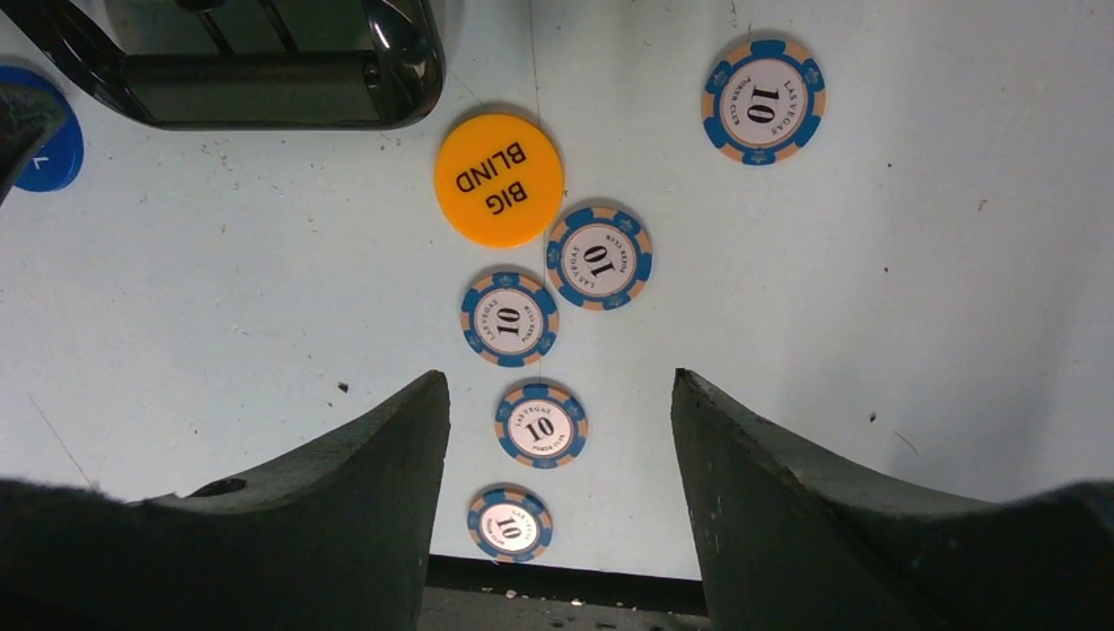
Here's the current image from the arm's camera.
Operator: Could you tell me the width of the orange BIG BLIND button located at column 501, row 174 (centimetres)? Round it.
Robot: 5 cm, roughly.
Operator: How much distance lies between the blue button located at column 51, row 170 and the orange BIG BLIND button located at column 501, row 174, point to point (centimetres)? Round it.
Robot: About 19 cm, straight-line.
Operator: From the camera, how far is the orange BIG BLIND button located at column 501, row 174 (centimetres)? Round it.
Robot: About 21 cm from the camera.
